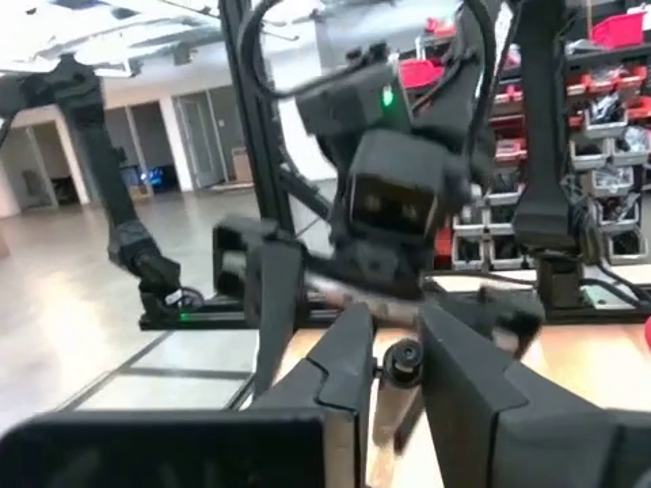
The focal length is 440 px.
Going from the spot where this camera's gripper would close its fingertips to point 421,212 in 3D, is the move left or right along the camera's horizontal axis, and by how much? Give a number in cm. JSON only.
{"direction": "right", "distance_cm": 3.4}

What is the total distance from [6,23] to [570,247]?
5.570 metres

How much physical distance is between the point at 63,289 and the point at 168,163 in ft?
5.730

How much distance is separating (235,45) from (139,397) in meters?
2.060

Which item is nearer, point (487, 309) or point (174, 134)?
point (487, 309)

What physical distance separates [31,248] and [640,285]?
6.354 metres

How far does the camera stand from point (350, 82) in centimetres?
25.9

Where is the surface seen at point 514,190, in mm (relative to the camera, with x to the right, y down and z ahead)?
(871, -246, 1965)

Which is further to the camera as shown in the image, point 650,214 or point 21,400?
point 650,214

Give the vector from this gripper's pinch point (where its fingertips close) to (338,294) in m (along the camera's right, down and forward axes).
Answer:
(-0.009, 0.010, 0.144)

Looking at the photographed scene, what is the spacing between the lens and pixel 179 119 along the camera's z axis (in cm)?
489.8

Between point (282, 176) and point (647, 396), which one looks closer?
point (647, 396)

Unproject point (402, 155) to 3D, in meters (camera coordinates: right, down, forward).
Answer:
(0.040, -0.046, 0.226)

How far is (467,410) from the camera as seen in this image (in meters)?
0.067

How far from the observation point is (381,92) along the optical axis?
0.854 ft

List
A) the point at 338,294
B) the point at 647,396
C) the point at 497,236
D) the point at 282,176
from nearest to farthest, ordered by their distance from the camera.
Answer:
the point at 338,294 < the point at 647,396 < the point at 282,176 < the point at 497,236

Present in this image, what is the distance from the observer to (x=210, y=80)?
4804 millimetres

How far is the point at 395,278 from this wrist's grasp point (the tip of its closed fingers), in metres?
0.136

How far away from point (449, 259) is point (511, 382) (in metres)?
2.217

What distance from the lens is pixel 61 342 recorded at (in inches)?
116.13

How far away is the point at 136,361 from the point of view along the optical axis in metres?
2.543

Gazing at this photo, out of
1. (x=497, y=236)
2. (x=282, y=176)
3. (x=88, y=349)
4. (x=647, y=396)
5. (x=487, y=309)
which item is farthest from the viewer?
(x=88, y=349)

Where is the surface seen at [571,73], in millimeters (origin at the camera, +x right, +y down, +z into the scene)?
(1027, -710, 1761)

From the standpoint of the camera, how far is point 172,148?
4.978 m

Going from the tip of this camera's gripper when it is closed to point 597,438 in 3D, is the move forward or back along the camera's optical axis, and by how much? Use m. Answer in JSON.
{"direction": "back", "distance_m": 0.071}

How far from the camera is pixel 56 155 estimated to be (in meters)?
5.097

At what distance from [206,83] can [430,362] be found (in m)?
5.207
